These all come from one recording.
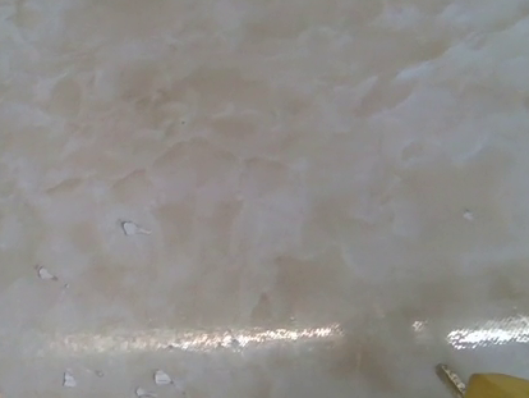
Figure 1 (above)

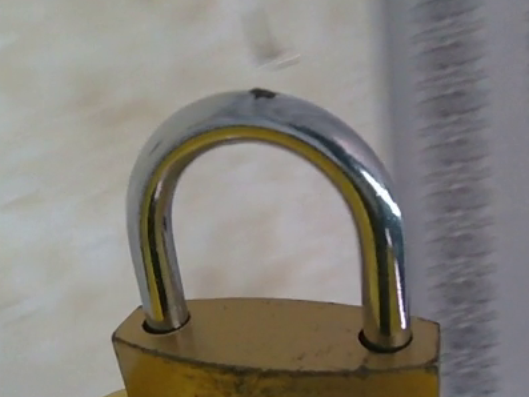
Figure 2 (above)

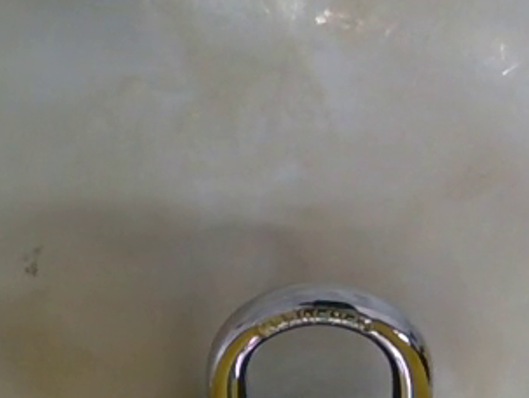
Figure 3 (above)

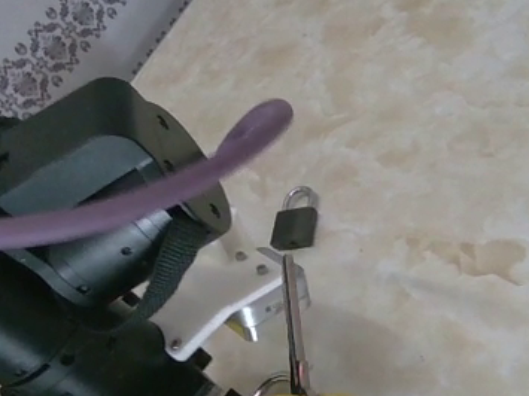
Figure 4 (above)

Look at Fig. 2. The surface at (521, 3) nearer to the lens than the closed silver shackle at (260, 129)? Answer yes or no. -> No.
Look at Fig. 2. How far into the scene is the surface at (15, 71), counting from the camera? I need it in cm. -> Approximately 23.4 centimeters.
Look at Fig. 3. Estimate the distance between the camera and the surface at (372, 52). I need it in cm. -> Approximately 8.2 centimeters.
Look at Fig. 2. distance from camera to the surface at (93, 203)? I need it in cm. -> Approximately 26.4 centimeters.
